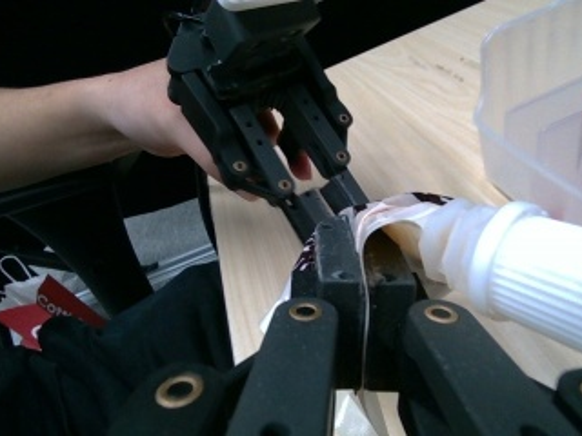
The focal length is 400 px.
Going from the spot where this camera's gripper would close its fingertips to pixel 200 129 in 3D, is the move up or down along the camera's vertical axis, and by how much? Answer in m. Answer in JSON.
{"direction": "up", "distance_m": 0.050}

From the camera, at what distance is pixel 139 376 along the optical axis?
0.299 m

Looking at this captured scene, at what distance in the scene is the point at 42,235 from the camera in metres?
0.421

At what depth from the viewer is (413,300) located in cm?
7.6

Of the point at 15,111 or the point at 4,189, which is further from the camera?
the point at 4,189

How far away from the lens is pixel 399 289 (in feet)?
0.245

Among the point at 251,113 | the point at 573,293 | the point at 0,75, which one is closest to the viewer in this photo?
the point at 573,293

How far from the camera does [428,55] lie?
16.94 inches

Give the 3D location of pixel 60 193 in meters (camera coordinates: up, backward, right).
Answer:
(0.022, -0.367, -0.208)

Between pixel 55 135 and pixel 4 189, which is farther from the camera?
pixel 4 189

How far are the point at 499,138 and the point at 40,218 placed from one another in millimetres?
410

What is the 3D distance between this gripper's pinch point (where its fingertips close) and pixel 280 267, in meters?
0.165

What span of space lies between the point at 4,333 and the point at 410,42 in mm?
1206

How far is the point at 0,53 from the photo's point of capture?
902 mm

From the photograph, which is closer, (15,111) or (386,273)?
(386,273)

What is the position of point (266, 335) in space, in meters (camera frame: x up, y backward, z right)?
(-0.019, -0.064, -0.004)

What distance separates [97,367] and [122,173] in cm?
16.7

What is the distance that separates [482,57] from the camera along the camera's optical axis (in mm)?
227

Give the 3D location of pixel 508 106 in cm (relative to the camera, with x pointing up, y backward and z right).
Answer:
(7.1, -24.3, 13.8)

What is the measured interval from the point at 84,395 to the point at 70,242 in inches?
7.57

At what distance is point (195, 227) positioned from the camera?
1.383 meters

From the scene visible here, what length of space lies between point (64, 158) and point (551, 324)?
1.165 ft

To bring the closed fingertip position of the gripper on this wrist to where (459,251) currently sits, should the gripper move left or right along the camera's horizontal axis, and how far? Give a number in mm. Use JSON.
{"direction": "right", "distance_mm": 24}

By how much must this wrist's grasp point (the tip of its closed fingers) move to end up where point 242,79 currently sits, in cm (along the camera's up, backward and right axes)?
(7.3, -7.7, -3.7)

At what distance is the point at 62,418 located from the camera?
0.272 meters

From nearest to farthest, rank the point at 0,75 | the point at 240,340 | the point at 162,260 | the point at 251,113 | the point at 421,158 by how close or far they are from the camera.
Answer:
1. the point at 251,113
2. the point at 240,340
3. the point at 421,158
4. the point at 0,75
5. the point at 162,260

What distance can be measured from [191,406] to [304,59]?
0.196 metres
